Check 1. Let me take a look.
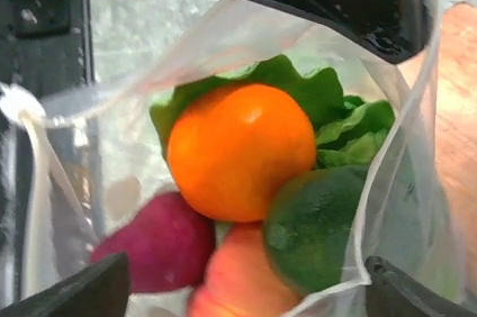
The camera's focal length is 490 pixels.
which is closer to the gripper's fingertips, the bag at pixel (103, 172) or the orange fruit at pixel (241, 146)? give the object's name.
The orange fruit
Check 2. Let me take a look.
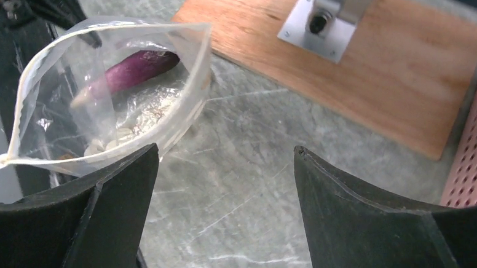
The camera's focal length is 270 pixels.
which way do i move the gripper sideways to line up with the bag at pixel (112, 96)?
Left
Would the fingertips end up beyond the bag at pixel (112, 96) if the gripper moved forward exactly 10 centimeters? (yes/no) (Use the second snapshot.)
No
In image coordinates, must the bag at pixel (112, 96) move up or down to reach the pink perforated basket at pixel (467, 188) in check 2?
Down
